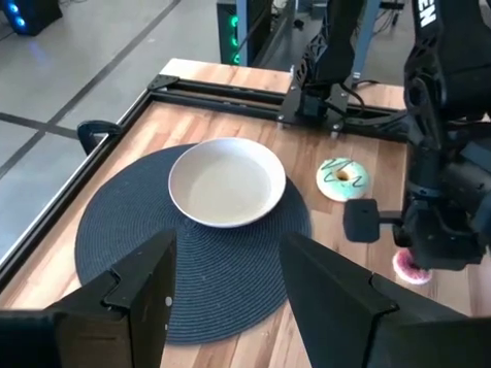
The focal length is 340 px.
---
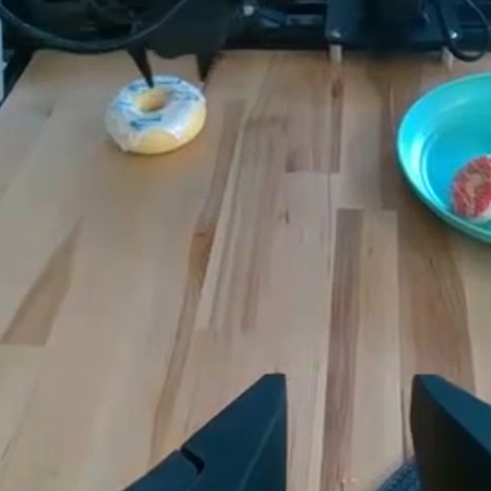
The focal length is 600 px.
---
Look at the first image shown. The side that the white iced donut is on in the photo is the right.
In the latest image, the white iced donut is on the left.
